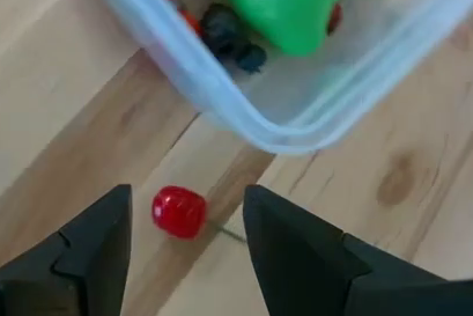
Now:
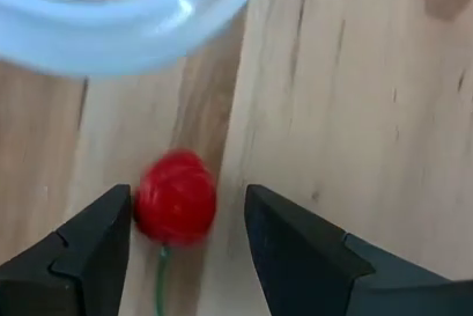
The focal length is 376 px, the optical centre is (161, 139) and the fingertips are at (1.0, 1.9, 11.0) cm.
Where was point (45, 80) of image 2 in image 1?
[169, 108]
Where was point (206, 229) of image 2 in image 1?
[193, 237]
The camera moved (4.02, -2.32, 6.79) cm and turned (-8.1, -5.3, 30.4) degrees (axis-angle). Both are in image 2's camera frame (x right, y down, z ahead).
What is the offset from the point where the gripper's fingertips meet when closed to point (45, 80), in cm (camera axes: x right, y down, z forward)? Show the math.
In image 1: (169, 108)
Lens distortion: small
Corrected for the turn = (169, 108) rotated by (8.1, 5.3, -30.4) degrees = (172, 47)
Disparity in x = 172 - 45 = 127 px
Pixels from centre = 172 - 161 = 11 px
Depth = (focal length * move right - pixels from centre * move ahead) / disparity = (376 * 4.02 - 11 * 6.79) / 127 = (1511.52 - 74.69) / 127 = 1436.83 / 127 = 11.3 cm
Right of the camera = (x - centre x) * depth / focal length = (45 - 161) * 11.3 / 376 = -3.5 cm
Down from the camera = (y - centre y) * depth / focal length = (80 - 139) * 11.3 / 376 = -1.8 cm
From the fingertips = (right, down, depth) - fingertips = (-3.5, -1.8, 11.3) - (1.0, 1.9, 11.0) = (-4.5, -3.7, 0.3) cm
Between the fingers? no
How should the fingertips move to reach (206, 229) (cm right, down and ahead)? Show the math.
In image 1: (193, 237)
Lens distortion: small
Corrected for the turn = (193, 237) rotated by (8.1, 5.3, -30.4) degrees = (257, 147)
Disparity in y = 147 - 229 = -82 px
Pixels from centre = 147 - 139 = 8 px
Depth = (focal length * move down - pixels from centre * move ahead) / disparity = (376 * (-2.32) - 8 * 6.79) / (-82) = (-872.32 - 54.32) / (-82) = -926.64 / (-82) = 11.3 cm
Right of the camera = (x - centre x) * depth / focal length = (206 - 161) * 11.3 / 376 = 1.4 cm
Down from the camera = (y - centre y) * depth / focal length = (229 - 139) * 11.3 / 376 = 2.7 cm
From the fingertips = (right, down, depth) - fingertips = (1.4, 2.7, 11.3) - (1.0, 1.9, 11.0) = (0.4, 0.8, 0.3) cm
Between the fingers? yes
